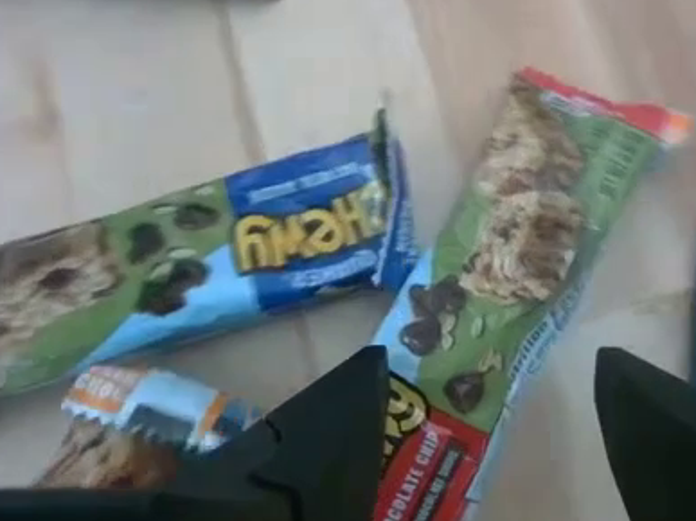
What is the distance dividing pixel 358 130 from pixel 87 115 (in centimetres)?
6.4

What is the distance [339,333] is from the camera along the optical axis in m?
0.13

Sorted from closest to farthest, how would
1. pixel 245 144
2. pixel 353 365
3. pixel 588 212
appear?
pixel 353 365
pixel 588 212
pixel 245 144

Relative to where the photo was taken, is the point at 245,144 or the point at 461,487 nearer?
the point at 461,487

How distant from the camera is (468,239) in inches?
4.50

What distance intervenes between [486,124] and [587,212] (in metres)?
0.04

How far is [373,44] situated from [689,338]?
104 millimetres

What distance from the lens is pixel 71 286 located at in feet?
0.40

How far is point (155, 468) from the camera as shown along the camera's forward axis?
111 mm

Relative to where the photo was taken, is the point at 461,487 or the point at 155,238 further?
the point at 155,238

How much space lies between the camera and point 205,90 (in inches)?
5.81

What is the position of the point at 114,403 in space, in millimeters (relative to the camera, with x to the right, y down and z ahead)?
(-43, 27, 115)

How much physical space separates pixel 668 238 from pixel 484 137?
5.0 centimetres

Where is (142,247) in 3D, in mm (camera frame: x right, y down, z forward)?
(-40, -3, 123)

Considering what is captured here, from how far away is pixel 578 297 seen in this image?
0.395ft

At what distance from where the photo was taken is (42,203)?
0.472 ft

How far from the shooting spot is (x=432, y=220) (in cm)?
13.5

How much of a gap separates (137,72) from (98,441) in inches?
3.41

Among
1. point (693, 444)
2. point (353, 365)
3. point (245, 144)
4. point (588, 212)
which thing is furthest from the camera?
point (245, 144)

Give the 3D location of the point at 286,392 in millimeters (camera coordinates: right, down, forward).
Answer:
(-13, 28, 128)

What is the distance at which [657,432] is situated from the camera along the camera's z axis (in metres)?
0.07

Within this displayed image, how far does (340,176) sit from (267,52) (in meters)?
0.05

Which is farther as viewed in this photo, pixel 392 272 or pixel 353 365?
pixel 392 272
